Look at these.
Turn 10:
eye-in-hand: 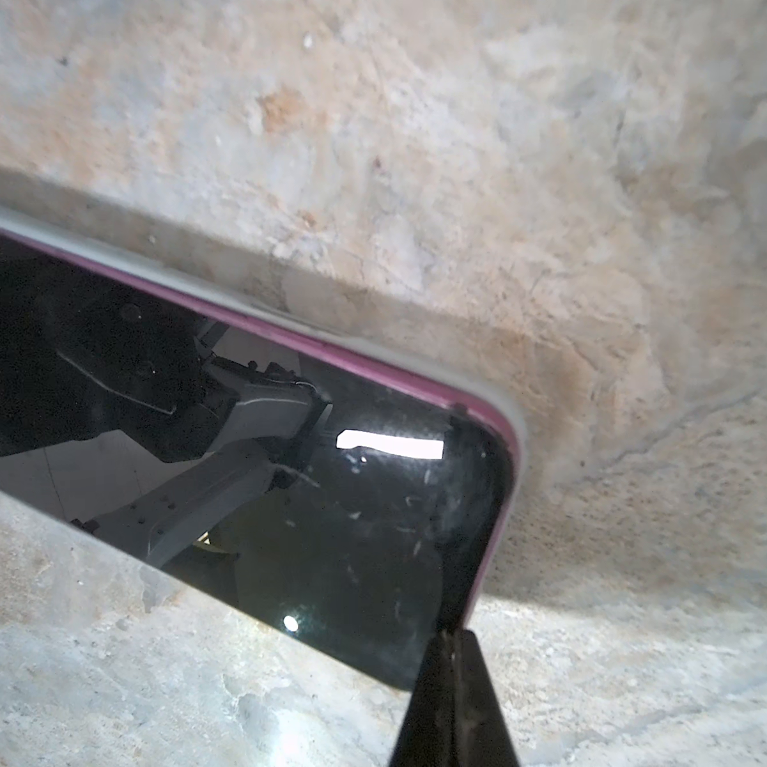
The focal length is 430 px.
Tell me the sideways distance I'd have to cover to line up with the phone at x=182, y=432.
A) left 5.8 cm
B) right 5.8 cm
A
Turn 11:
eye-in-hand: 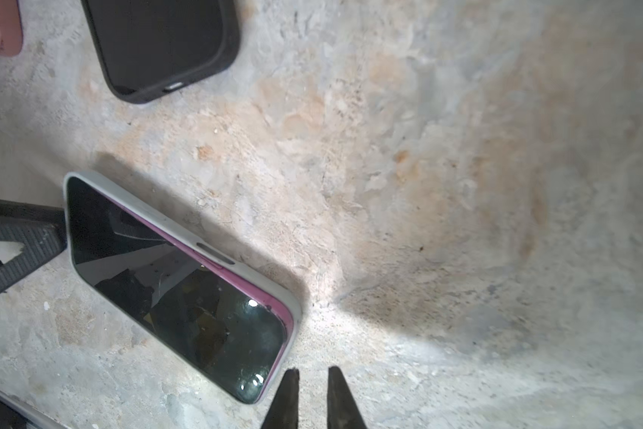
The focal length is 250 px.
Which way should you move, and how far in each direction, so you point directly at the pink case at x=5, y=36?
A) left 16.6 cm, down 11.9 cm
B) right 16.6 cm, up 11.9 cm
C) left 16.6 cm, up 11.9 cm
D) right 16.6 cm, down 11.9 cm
C
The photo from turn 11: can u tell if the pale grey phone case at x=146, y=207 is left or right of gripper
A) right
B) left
B
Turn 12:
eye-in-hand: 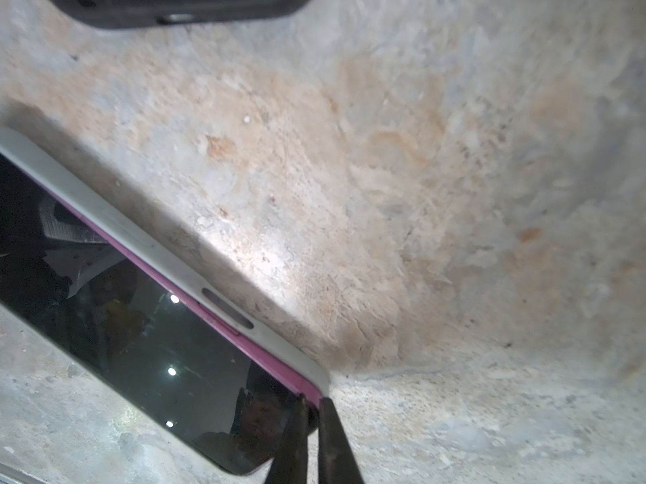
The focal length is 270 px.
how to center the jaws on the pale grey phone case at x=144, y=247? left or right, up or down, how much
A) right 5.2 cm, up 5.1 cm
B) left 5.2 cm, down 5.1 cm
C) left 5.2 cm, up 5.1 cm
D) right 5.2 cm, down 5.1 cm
C
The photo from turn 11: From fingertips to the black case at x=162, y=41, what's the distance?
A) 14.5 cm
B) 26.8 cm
A
